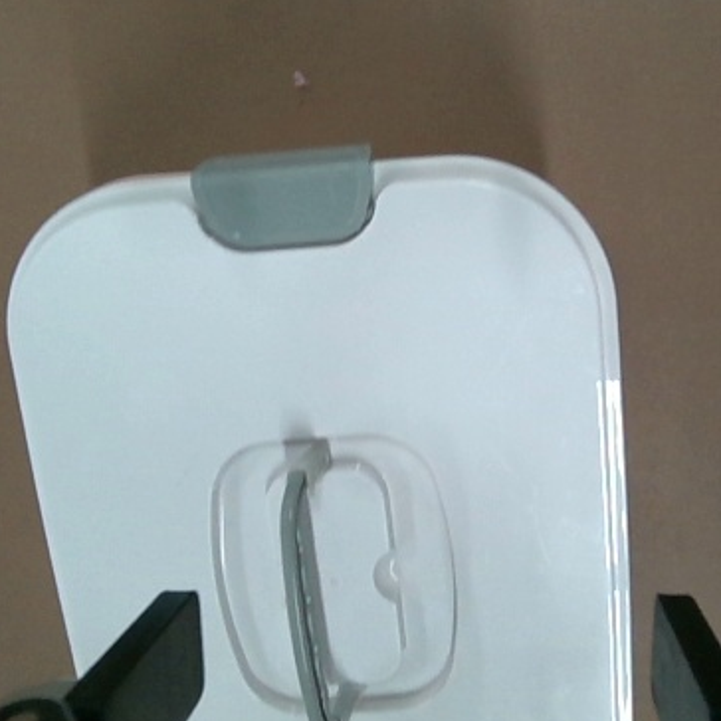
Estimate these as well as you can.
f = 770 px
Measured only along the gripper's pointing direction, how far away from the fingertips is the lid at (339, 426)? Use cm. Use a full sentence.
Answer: The gripper's remaining advance to be level with the lid at (339, 426) is 12.8 cm.
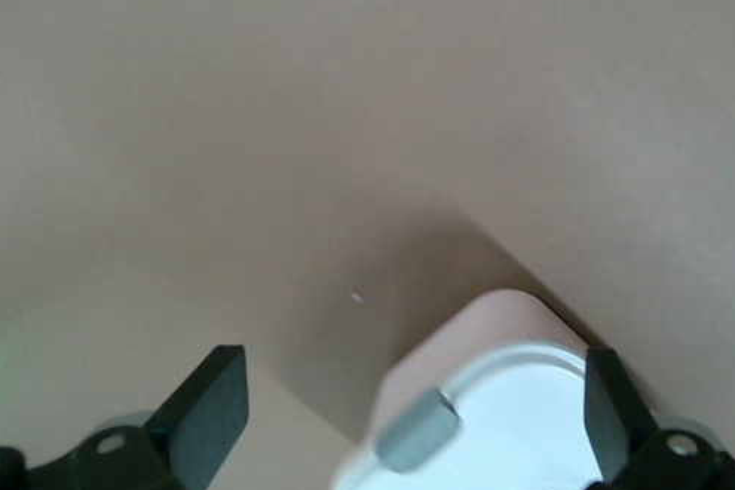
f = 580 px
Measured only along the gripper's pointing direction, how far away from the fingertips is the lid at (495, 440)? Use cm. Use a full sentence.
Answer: The gripper's remaining advance to be level with the lid at (495, 440) is 22.4 cm.
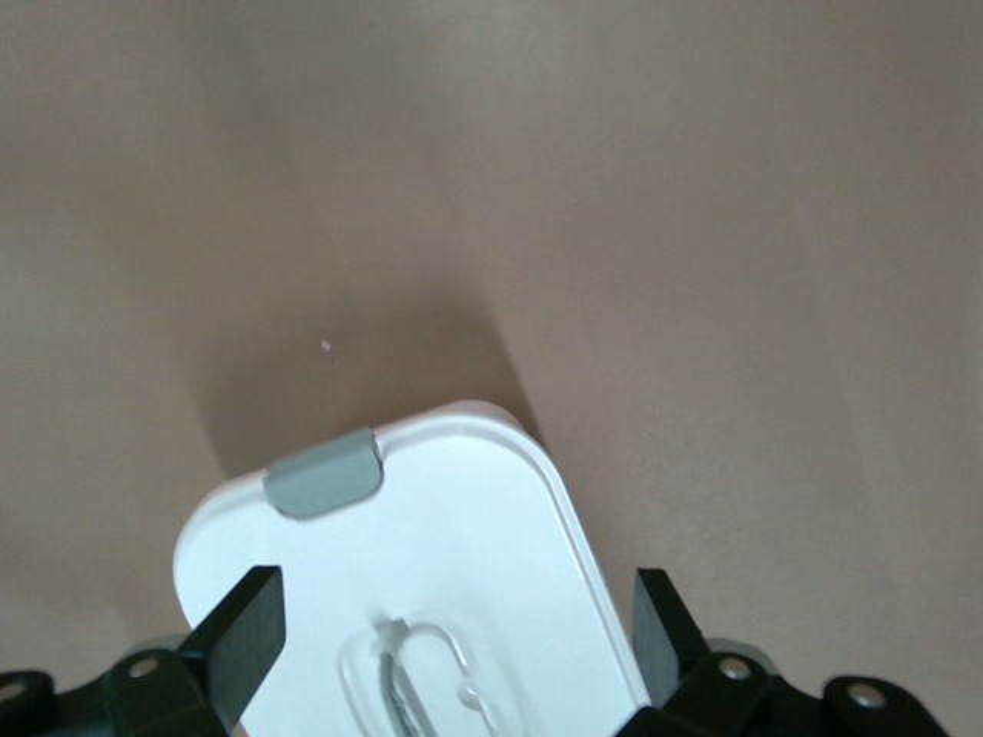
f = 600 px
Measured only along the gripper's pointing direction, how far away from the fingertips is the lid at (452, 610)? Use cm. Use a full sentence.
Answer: The gripper's remaining advance to be level with the lid at (452, 610) is 16.0 cm.
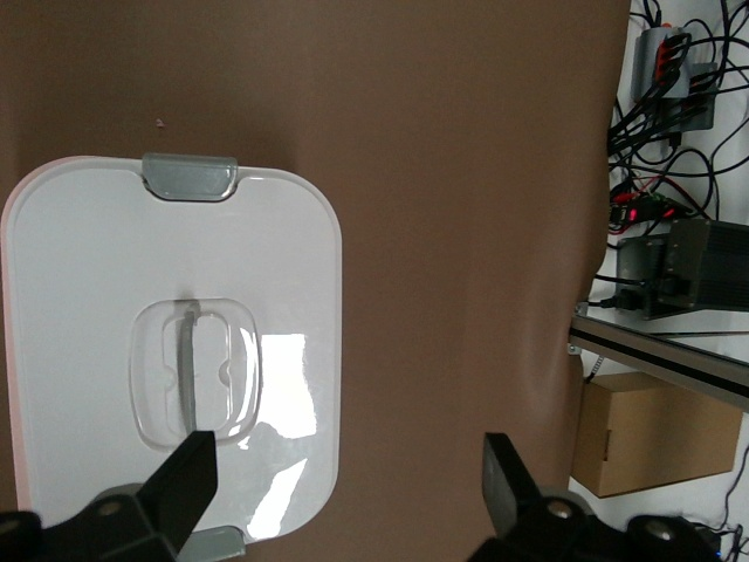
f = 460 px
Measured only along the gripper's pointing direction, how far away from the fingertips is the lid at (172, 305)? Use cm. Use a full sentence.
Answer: The gripper's remaining advance to be level with the lid at (172, 305) is 17.6 cm.
